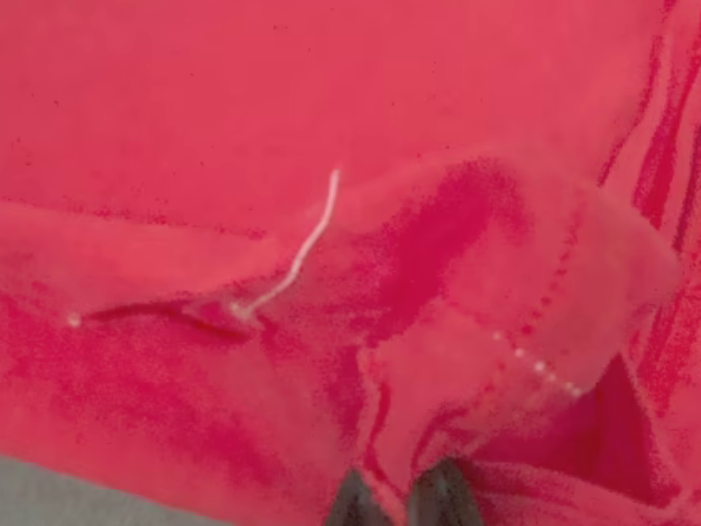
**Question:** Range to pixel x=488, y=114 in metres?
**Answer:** 0.166 metres.

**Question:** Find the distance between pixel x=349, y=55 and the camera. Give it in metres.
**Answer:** 0.177 metres.

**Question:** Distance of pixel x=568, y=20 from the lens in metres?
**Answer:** 0.171 metres.

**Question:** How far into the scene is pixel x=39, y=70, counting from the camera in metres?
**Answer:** 0.186 metres.

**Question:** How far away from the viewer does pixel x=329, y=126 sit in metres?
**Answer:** 0.172 metres.

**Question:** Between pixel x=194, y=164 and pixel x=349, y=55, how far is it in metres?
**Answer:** 0.040 metres.

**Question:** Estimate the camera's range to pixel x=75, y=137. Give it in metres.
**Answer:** 0.179 metres.

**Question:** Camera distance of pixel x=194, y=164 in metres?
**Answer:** 0.173 metres.

